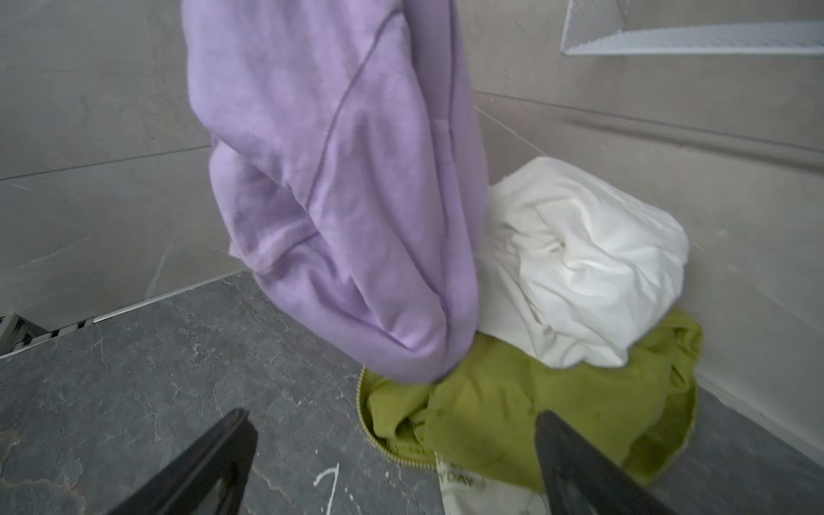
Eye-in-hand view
1. How should I move, left or right, to get my gripper in line with the lavender cloth located at x=330, y=92? Tell me briefly.
Left, I think.
2. Distance the end effector must still advance to draw even with the lavender cloth located at x=330, y=92? Report lengths in centimetres. Tell me briefly.
About 6.4 cm.
3. In its own camera frame, must the tool tip rise or drop to point straight at the lavender cloth located at x=330, y=92? Tell me briefly.
Up.
